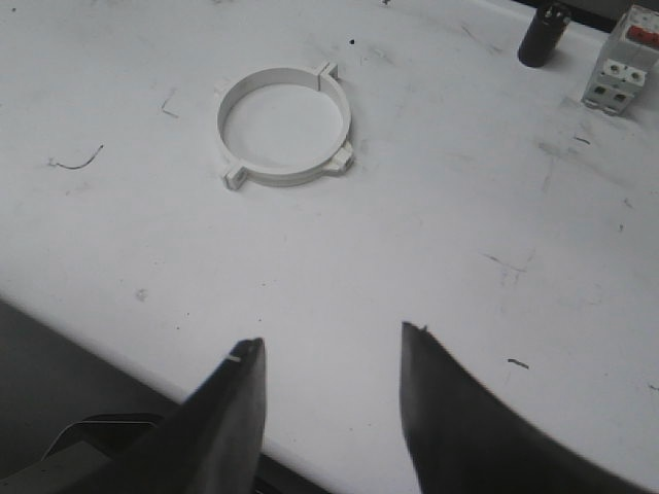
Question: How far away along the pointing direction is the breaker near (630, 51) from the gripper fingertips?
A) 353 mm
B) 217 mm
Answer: A

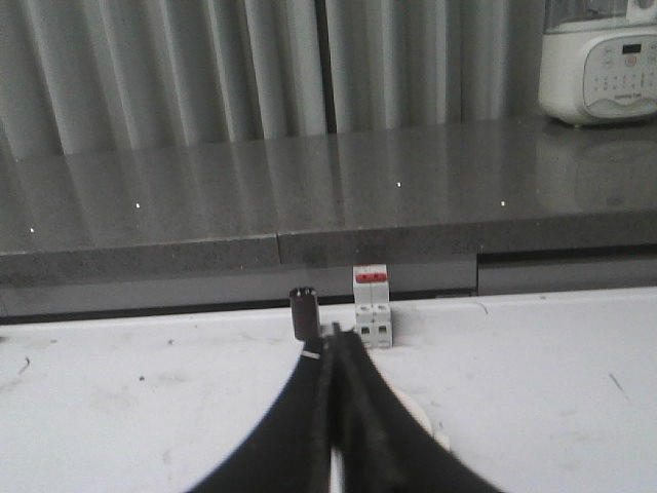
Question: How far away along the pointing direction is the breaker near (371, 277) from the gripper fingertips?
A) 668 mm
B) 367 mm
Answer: B

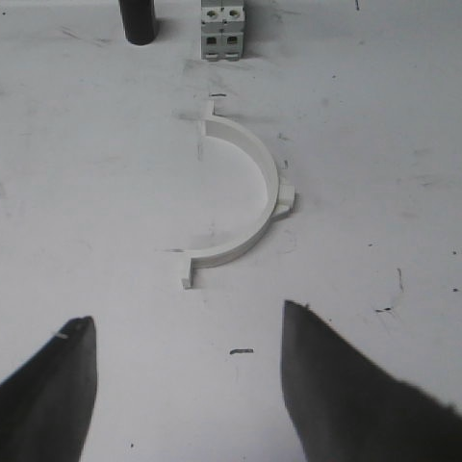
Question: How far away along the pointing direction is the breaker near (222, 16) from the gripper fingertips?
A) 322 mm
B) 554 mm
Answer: A

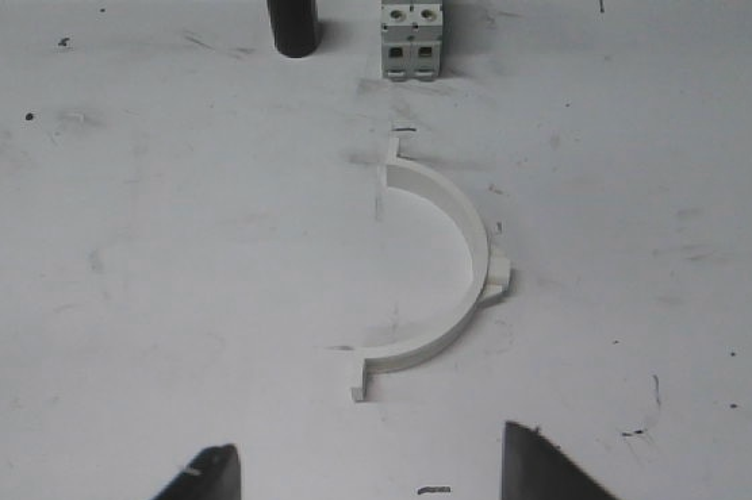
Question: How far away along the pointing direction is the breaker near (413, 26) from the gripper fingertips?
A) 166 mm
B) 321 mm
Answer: B

